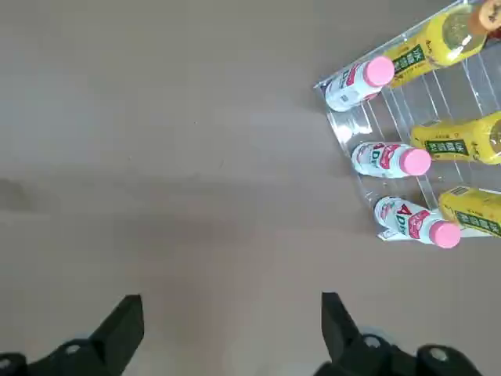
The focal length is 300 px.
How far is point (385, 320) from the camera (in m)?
0.675
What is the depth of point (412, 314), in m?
0.674
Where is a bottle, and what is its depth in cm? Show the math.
Pixel: (423, 226)
Edges: (410, 238), (424, 208)
Apparent size = √((424 − 410)² + (238 − 208)²) = 33 px
Real size ≈ 5.5 cm
Depth = focal length × real size ÷ apparent size = 300 × 5.5 ÷ 33 = 50.0 cm
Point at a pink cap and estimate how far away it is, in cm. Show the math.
Pixel: (380, 70)
Edges: (371, 60), (386, 84)
Apparent size = √((386 − 371)² + (84 − 60)²) = 28 px
Real size ≈ 3.9 cm
Depth = focal length × real size ÷ apparent size = 300 × 3.9 ÷ 28 = 41.8 cm
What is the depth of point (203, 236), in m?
0.649
